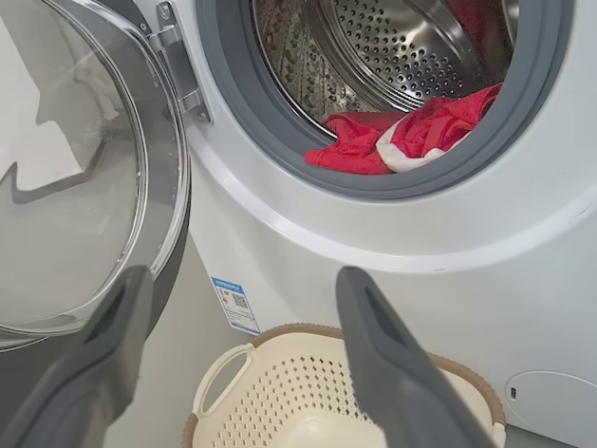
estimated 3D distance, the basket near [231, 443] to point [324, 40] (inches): 20.3
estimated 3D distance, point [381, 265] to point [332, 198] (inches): 3.3
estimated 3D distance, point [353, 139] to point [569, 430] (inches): 13.4
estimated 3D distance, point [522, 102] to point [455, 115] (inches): 3.3
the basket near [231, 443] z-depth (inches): 20.0
